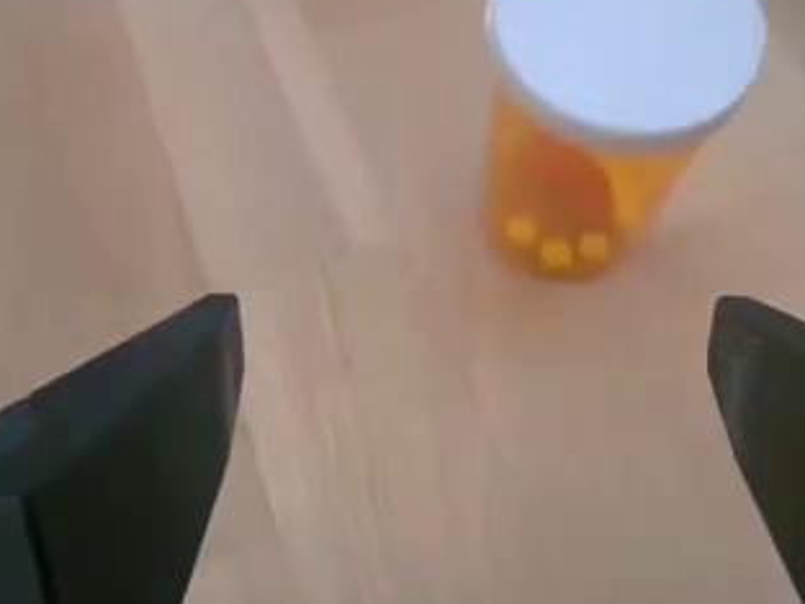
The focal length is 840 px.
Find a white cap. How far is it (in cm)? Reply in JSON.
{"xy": [623, 14], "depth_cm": 14.2}
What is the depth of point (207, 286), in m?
0.19
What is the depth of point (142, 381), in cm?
8.1
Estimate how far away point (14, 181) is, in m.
0.20
